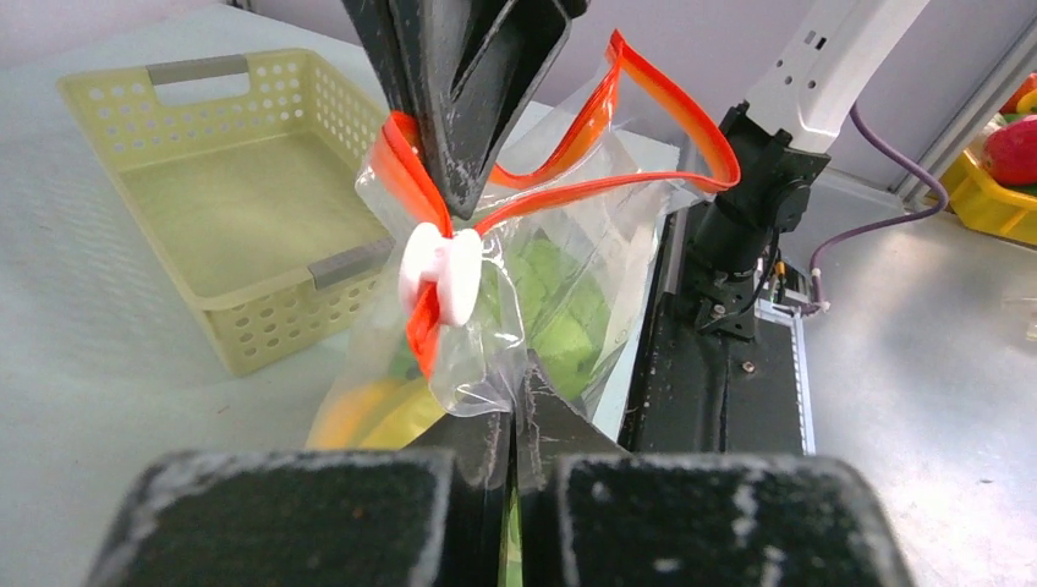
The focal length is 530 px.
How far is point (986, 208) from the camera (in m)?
0.635
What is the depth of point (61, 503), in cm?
27.4
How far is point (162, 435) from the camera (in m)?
0.308
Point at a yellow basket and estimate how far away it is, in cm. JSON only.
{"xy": [996, 208], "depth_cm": 62.8}
